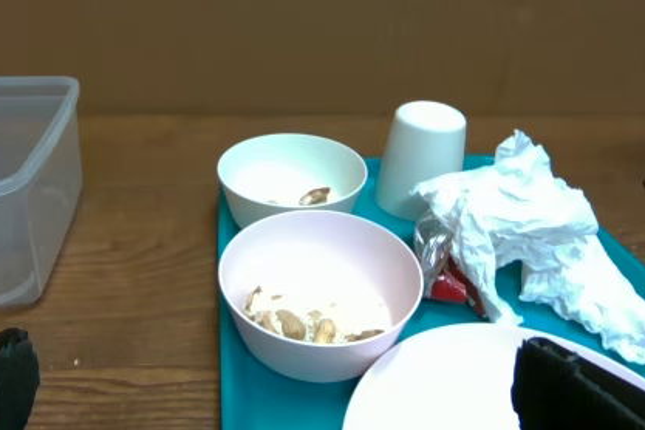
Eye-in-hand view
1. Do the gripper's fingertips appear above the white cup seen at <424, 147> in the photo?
No.
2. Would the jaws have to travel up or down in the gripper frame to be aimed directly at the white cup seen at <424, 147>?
To aim directly at the white cup seen at <424, 147>, the end effector must shift, in its own frame, down.
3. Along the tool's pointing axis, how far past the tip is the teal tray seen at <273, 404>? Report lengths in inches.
Close to 5 in.
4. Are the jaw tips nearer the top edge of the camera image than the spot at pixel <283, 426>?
Yes.
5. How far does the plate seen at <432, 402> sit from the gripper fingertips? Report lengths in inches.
The fingertips are 8 in from the plate seen at <432, 402>.
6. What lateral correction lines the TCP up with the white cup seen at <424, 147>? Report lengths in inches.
About 5 in right.
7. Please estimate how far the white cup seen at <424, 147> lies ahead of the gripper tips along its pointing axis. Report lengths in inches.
The white cup seen at <424, 147> is 12 in ahead.
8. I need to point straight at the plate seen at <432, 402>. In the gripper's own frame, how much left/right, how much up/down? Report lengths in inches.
In the gripper's frame, pointing the fingers straight at the plate seen at <432, 402> calls for a shift of 3 in right and 6 in down.
